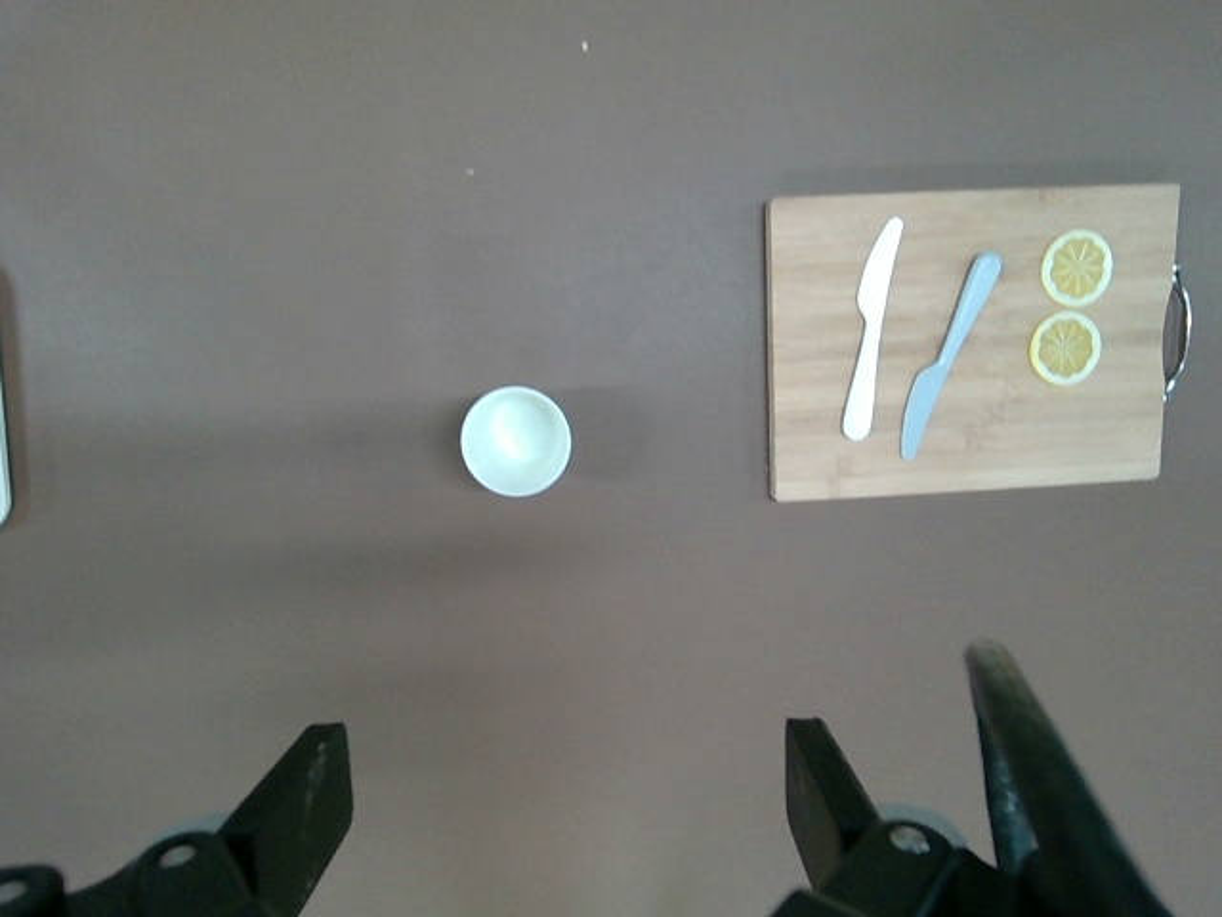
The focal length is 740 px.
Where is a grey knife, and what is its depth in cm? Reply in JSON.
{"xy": [986, 268], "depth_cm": 57.9}
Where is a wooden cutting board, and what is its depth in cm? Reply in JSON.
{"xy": [1003, 428], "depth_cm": 60.2}
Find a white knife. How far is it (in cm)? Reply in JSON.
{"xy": [875, 277], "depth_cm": 57.5}
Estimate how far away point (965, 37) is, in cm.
56.4
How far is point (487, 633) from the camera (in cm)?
61.9
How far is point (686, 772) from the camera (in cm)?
64.7
